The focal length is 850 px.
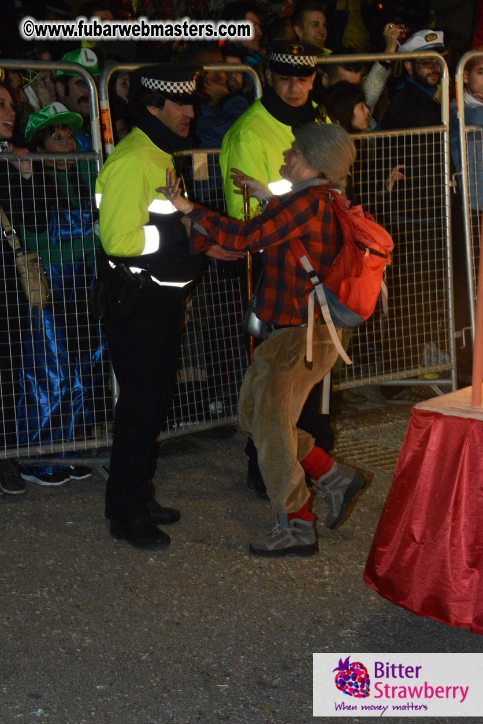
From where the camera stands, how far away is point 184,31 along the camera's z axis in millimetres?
6922

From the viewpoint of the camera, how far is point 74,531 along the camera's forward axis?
4.43 m

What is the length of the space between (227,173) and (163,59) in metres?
0.67

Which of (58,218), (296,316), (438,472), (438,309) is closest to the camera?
(438,472)

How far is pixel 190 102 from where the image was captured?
403 centimetres

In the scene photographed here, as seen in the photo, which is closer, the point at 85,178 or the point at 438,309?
the point at 85,178

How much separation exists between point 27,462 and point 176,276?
179 centimetres

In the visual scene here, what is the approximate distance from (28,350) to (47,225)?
29.2 inches

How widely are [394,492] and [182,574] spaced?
1.13 m

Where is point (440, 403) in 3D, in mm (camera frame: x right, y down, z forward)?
(807, 169, 3432)

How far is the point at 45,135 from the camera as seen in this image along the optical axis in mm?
5137

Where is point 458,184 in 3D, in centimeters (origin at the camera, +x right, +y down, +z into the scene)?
(158, -129, 615)

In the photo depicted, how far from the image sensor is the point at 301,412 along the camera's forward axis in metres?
4.44

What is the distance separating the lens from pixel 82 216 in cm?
500

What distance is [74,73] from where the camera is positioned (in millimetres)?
5371

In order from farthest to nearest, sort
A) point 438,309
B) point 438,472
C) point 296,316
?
point 438,309 → point 296,316 → point 438,472

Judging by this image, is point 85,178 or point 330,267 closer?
point 330,267

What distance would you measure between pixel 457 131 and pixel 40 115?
9.57 feet

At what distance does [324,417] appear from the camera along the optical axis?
15.5 ft

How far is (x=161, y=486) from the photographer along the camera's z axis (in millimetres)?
5020

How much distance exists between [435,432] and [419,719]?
1050 mm

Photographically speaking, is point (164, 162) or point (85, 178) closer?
point (164, 162)

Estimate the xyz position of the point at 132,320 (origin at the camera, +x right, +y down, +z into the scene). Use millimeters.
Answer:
(-526, -198, 4090)
